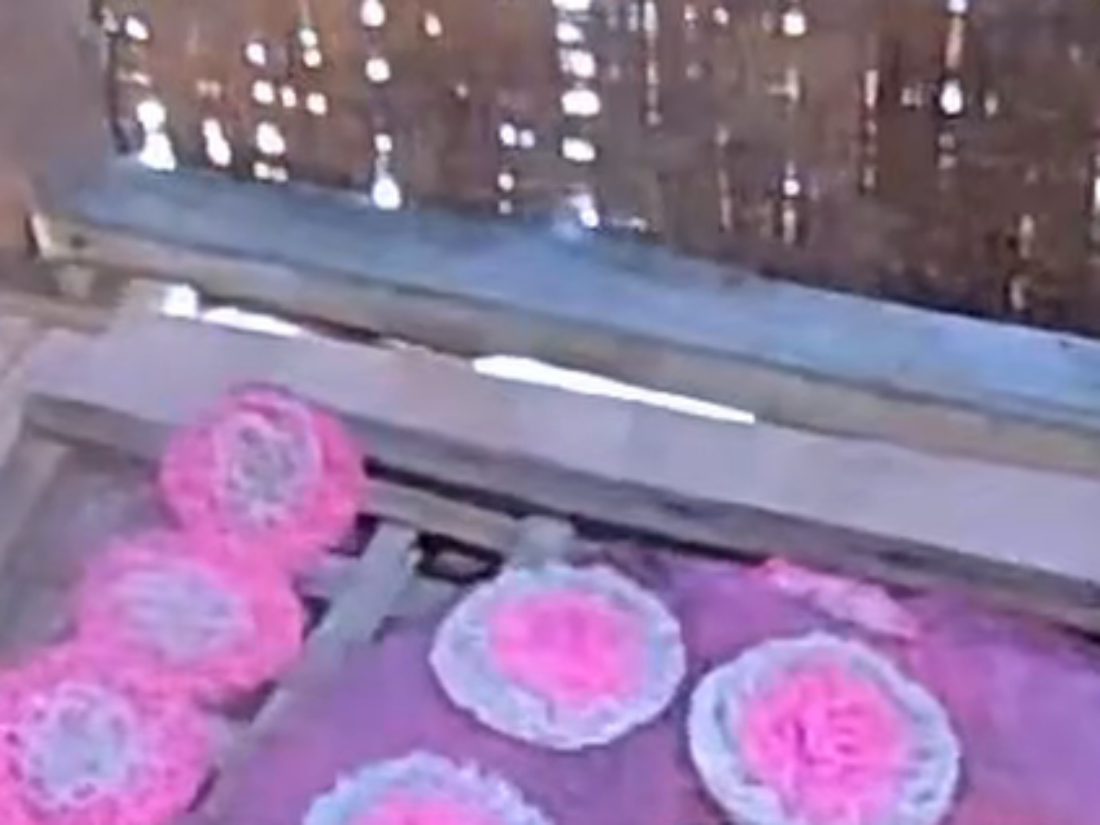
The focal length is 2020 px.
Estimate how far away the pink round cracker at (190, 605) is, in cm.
71.3
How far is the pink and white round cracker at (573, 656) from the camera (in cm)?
67.4
